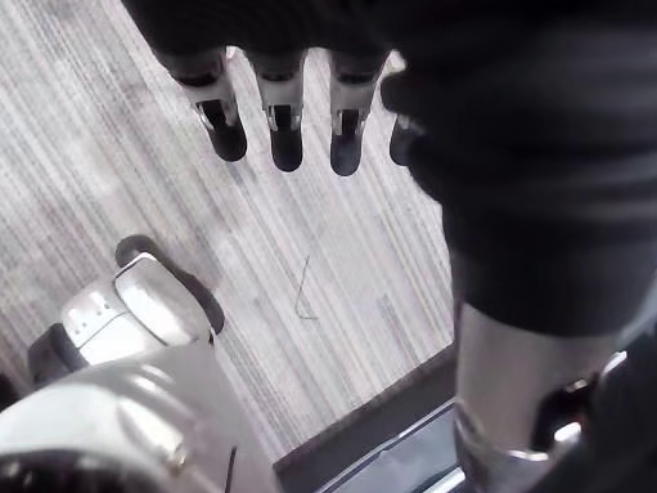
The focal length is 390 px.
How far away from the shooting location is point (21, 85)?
515 mm

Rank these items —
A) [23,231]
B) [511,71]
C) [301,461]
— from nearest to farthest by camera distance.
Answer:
[511,71] < [23,231] < [301,461]

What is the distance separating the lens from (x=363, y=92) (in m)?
0.138

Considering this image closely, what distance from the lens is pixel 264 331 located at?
2.026 feet

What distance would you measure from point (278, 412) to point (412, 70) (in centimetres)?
64.5

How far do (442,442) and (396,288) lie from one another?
0.243 metres

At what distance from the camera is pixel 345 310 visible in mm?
650

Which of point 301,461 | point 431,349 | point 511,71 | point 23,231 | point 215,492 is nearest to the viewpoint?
point 511,71

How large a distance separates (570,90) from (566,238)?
2.4 cm

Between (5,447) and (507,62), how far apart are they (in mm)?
188

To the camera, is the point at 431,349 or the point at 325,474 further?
the point at 431,349

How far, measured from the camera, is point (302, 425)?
640mm

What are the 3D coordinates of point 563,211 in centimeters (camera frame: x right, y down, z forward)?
(3.8, -0.5, 6.2)

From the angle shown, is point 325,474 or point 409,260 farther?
point 409,260

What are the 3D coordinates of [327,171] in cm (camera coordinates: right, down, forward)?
(-0.1, -11.9, 62.9)

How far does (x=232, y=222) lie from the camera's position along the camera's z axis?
0.597 metres

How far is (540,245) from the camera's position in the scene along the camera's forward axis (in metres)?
0.067

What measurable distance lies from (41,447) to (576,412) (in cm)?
16.9

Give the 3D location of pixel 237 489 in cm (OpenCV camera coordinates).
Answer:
(-3.9, 10.5, 16.7)

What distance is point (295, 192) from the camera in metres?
0.619

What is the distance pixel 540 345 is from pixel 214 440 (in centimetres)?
15.5

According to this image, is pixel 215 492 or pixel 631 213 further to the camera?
pixel 215 492

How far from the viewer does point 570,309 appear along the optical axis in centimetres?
7.3
